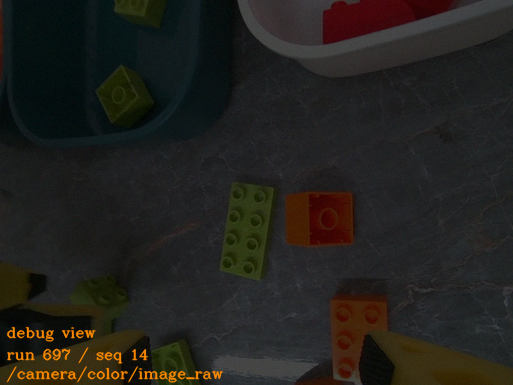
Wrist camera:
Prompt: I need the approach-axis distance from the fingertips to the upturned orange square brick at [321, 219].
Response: 11.9cm

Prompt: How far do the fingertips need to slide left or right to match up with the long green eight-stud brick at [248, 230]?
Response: 0.4cm to the left

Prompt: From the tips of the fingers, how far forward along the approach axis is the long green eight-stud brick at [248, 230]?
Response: 14.1cm

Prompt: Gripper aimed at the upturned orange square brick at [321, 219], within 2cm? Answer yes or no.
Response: No

